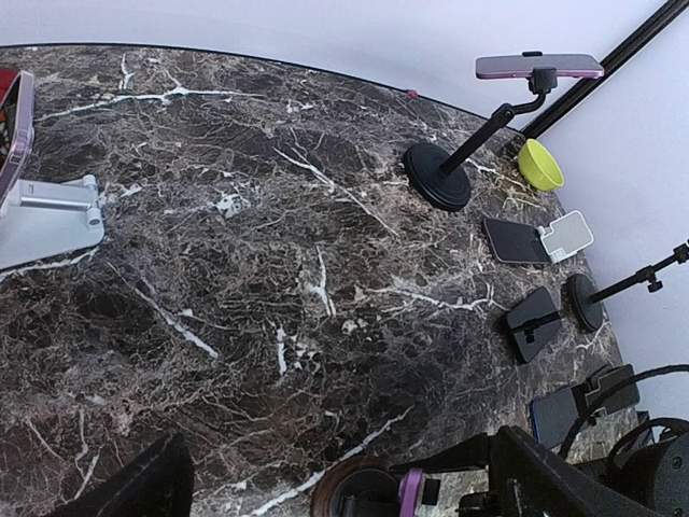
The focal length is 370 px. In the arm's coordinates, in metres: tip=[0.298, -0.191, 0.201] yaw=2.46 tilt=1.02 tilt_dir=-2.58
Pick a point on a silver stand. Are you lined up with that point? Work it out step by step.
Silver stand: pixel (48, 215)
Where the gripper would land if lowered straight down: (223, 449)
Gap right in the image ≈ -0.172 m
Gap up in the image ≈ 0.148 m
Image right, in the arm's axes = (cos(yaw), sin(yaw)) = (cos(2.46), sin(2.46)) = (-0.777, 0.630)
Image up, in the arm's axes = (-sin(yaw), cos(yaw)) = (-0.630, -0.777)
Move = gap right * image right + gap up * image up = -0.172 * (-0.777, 0.630) + 0.148 * (-0.630, -0.777) = (0.040, -0.223) m
Goal = tip + move = (0.298, -0.191) + (0.040, -0.223) = (0.338, -0.414) m
Length of the move = sqrt(0.040^2 + (-0.223)^2) = 0.227 m
Lined up (within 0.02 m)? 0.227 >= 0.02, so no
